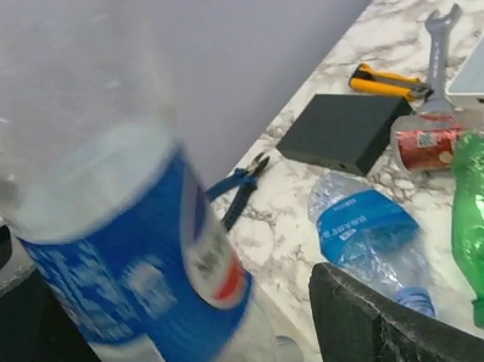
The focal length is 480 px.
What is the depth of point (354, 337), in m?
0.109
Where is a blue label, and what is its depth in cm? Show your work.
Location: (367, 210)
Edges: (321, 238), (404, 211)
Apparent size = √((404 − 321)² + (238 − 211)²) = 87 px
True size ≈ 8.2 cm
Depth = focal length × true size / apparent size = 480 × 8.2 / 87 = 45.2 cm
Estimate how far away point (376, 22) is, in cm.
73.2
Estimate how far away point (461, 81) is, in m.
0.500
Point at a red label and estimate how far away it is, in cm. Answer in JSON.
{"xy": [424, 149], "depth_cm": 44.5}
